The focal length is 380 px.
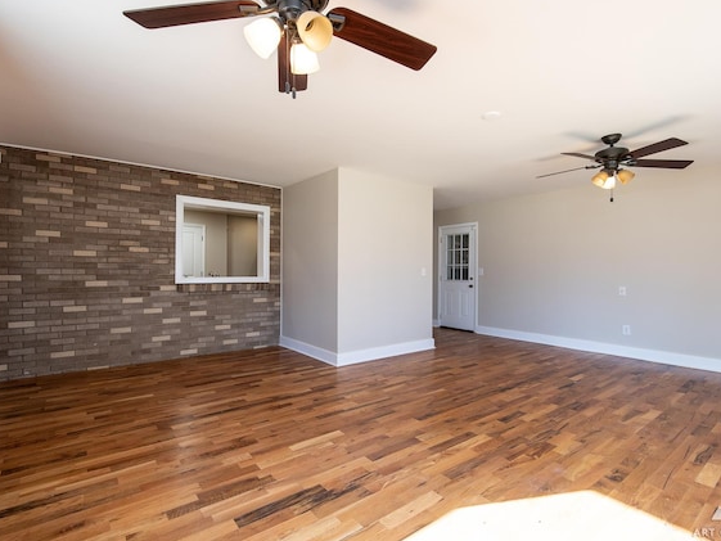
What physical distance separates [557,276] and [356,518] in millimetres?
5096

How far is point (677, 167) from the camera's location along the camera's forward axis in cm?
341

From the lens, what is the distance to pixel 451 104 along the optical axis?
2.81m

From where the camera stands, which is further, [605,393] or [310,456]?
[605,393]

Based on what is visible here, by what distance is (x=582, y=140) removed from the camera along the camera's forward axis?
11.5ft

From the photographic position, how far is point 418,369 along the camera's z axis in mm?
4361

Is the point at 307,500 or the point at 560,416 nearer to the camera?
the point at 307,500

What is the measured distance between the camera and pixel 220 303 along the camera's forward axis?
5.27 m

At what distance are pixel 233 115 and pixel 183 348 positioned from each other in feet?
10.6

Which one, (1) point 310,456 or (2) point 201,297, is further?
(2) point 201,297

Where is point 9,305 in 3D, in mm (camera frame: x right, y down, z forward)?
(-3585, 356, 4049)

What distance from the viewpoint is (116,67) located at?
2.38 metres

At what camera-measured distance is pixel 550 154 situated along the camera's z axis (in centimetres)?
396

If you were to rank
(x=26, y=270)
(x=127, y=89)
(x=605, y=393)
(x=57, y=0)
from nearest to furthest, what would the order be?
(x=57, y=0)
(x=127, y=89)
(x=605, y=393)
(x=26, y=270)

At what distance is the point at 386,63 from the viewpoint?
2.27 m

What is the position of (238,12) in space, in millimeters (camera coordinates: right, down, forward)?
(-484, -1031, 1538)

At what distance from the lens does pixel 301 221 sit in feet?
17.4

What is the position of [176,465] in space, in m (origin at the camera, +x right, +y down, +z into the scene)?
(-1.07, 1.14, 2.27)

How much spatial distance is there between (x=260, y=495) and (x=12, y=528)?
104 cm

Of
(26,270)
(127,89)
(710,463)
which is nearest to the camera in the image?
(710,463)

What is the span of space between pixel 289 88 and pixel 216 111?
139cm

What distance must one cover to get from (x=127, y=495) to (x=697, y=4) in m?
3.62

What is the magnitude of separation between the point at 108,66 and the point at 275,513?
2.69 meters
